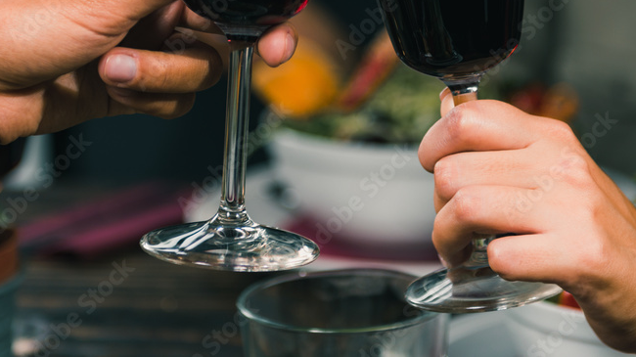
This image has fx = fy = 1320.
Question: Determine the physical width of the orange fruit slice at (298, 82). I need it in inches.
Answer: 2.1

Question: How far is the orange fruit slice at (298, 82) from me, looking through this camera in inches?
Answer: 32.3

